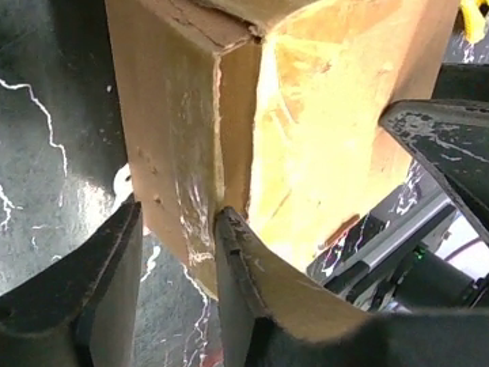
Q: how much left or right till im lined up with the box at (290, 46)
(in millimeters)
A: Probably 26 millimeters to the right.
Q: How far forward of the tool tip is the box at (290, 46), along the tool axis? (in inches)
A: 0.6 inches ahead.
